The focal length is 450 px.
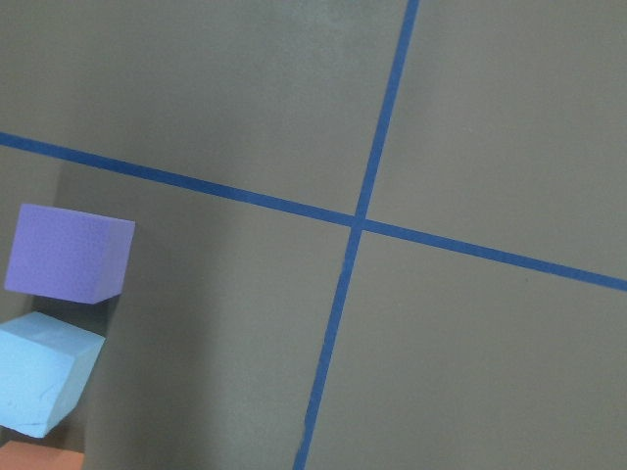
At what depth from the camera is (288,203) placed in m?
0.39

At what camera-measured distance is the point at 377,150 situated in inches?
15.50

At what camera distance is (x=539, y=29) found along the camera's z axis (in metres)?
0.41

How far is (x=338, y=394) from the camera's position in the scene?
15.60 inches

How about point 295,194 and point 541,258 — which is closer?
point 295,194

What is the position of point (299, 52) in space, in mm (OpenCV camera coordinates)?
(-12, -154, 383)

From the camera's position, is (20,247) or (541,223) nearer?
(20,247)

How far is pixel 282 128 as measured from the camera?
38.4 cm

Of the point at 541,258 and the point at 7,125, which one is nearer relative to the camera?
the point at 7,125

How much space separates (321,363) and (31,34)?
0.36 meters

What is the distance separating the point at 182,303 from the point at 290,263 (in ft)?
0.32

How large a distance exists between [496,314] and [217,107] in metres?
0.31

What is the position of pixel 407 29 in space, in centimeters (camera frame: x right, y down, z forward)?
(8.1, -17.7, 39.3)

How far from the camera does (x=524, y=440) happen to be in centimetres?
41.7

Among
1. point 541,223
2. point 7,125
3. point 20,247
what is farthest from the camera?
point 541,223

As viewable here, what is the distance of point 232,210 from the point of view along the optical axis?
0.38 m

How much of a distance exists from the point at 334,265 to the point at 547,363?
22.0 cm

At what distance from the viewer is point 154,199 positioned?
1.227ft

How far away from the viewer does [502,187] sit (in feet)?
1.34

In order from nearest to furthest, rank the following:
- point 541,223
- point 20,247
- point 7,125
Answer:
point 20,247
point 7,125
point 541,223

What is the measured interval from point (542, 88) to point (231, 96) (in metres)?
0.28

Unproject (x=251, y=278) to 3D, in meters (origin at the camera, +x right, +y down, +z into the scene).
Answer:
(-0.053, 0.039, 0.385)

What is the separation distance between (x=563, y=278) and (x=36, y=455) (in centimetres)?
47.4
